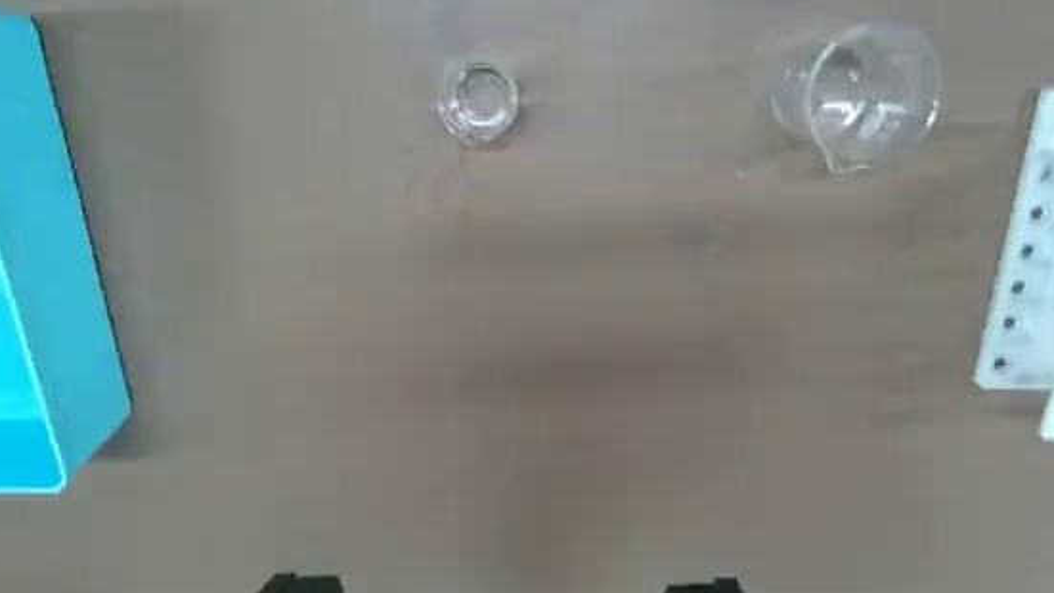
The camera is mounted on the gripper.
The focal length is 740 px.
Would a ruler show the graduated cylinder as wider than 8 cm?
Yes.
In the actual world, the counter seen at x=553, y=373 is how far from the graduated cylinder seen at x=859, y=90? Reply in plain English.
I'd say 29.8 cm.
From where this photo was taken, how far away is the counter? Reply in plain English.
The counter sits about 58.4 cm away.
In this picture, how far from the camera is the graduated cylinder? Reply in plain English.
Depth: 50.4 cm.
